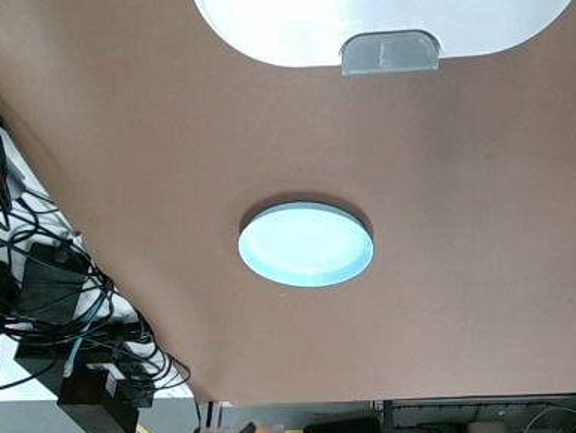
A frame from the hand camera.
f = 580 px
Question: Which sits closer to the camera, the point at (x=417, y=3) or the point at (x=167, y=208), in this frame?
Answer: The point at (x=417, y=3)

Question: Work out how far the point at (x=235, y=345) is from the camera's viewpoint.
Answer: ~1094 mm

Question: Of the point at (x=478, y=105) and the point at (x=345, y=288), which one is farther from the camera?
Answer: The point at (x=345, y=288)

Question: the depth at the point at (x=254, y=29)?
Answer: ~378 mm

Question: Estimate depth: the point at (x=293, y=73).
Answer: ~595 mm

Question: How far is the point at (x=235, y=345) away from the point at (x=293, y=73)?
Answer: ~640 mm

